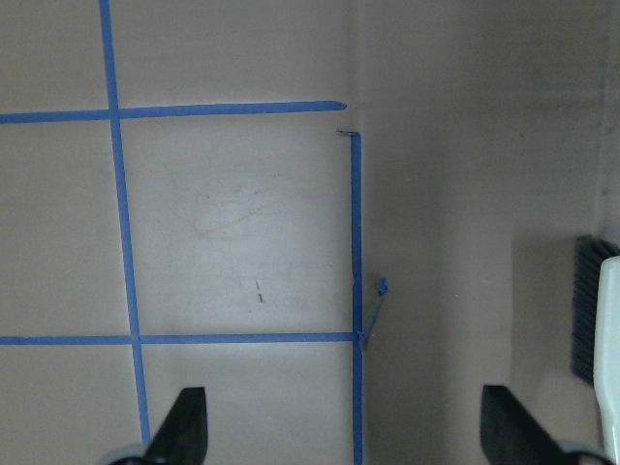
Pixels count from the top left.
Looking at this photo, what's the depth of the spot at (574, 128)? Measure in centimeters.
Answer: 43.5 centimeters
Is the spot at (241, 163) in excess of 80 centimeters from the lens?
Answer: no
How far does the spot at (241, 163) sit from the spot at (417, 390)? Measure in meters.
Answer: 0.305 meters
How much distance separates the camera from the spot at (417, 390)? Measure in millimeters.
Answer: 486 millimeters
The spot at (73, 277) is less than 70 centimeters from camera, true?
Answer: yes
